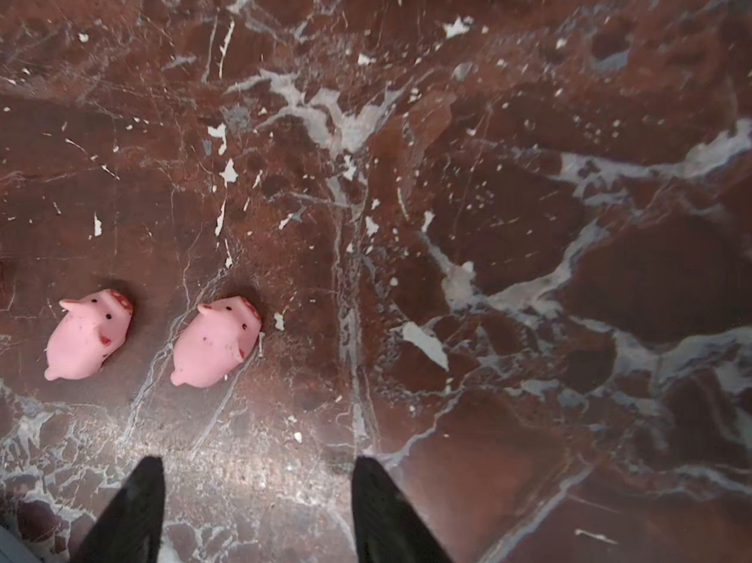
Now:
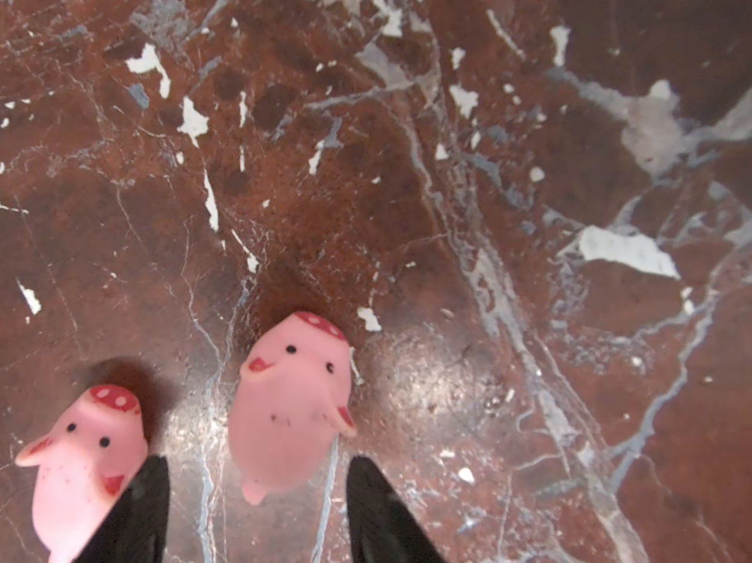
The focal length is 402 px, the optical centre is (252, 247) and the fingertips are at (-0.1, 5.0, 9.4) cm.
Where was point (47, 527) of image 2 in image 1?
[55, 351]
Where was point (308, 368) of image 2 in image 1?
[233, 321]
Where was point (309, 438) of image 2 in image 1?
[219, 357]
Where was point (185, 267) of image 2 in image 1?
[191, 247]
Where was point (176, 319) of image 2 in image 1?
[173, 274]
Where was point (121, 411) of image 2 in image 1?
[123, 307]
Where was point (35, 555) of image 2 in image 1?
[24, 379]
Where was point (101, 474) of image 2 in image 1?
[100, 332]
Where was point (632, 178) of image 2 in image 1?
[440, 306]
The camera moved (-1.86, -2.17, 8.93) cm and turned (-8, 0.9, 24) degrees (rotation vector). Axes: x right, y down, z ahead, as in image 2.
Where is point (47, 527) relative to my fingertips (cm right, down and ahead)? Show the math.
In image 1: (55, 351)
Lens distortion: small
Corrected for the turn = (55, 351) rotated by (8, -0.9, -24) degrees = (101, 364)
Parallax in y = 364 − 527 = -163 px
Pixels from centre = 364 − 247 = 117 px
Depth = (focal length × move down − pixels from centre × move ahead) ÷ parallax = (402 × (-2.17) − 117 × 8.93) ÷ (-163) = (-872.34 − 1044.81) ÷ (-163) = -1917.15 ÷ (-163) = 11.8 cm
Right of the camera ≈ -6.1 cm
Down from the camera ≈ 7.8 cm
From the fingertips = (right, down, depth) − fingertips = (-6.1, 7.8, 11.8) − (-0.1, 5.0, 9.4) = (-6.0, 2.8, 2.4) cm
If I closed now, would that point be between the fingertips? no
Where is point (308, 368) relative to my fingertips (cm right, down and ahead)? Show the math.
In image 1: (233, 321)
Lens distortion: small
Corrected for the turn = (233, 321) rotated by (8, -0.9, -24) degrees = (247, 268)
Parallax in y = 268 − 368 = -100 px
Pixels from centre = 268 − 247 = 21 px
Depth = (focal length × move down − pixels from centre × move ahead) ÷ parallax = (402 × (-2.17) − 21 × 8.93) ÷ (-100) = (-872.34 − 187.53) ÷ (-100) = -1059.87 ÷ (-100) = 10.6 cm
Right of the camera ≈ 1.5 cm
Down from the camera ≈ 3.0 cm
From the fingertips = (right, down, depth) − fingertips = (1.5, 3.0, 10.6) − (-0.1, 5.0, 9.4) = (1.6, -2.0, 1.2) cm
If I closed now, would that point be between the fingertips? no
